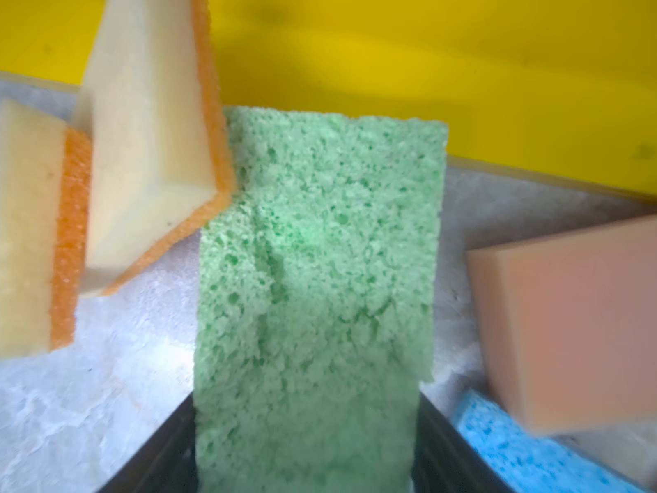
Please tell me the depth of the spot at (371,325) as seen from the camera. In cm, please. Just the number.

8.4

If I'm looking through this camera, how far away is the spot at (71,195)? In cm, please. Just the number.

8.6

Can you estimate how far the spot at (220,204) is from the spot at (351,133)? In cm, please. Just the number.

4.3

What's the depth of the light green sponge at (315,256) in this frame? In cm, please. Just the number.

8.3

